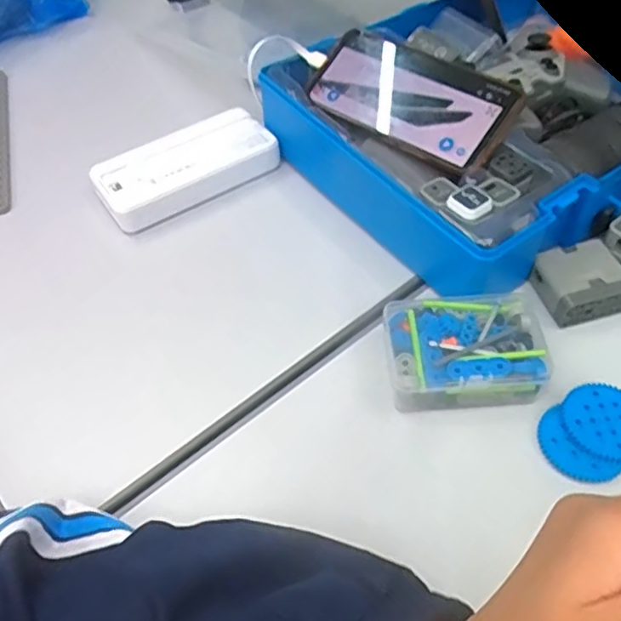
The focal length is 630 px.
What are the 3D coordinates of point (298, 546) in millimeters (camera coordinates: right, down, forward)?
(-6, 110, 294)

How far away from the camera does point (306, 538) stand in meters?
0.308

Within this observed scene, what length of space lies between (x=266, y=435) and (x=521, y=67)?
1.178 ft

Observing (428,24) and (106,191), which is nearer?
(106,191)

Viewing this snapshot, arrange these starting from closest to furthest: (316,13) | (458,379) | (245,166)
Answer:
(458,379) < (245,166) < (316,13)

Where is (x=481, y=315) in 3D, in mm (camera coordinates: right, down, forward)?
(108, 3, 397)

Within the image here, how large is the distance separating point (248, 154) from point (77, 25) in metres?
0.337

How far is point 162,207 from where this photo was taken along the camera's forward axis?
1.634 ft

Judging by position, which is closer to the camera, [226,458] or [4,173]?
[226,458]

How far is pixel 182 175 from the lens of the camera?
49.6cm

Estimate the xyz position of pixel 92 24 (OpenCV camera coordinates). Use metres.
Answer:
(-0.243, -0.319, 0.701)

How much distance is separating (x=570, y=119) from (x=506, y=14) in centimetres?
20.3

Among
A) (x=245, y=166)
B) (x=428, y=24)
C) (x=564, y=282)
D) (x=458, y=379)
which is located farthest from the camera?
(x=428, y=24)

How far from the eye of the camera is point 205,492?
372 millimetres

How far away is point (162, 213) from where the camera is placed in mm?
502

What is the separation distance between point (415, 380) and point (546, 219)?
0.134 metres

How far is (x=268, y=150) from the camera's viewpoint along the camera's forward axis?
0.523m

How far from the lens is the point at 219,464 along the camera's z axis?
38.1 cm

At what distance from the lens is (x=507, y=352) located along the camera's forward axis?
380 mm

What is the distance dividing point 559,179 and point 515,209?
0.037 m

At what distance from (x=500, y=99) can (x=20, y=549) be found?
402 mm

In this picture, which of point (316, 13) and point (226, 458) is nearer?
point (226, 458)

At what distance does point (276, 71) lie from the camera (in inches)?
19.92
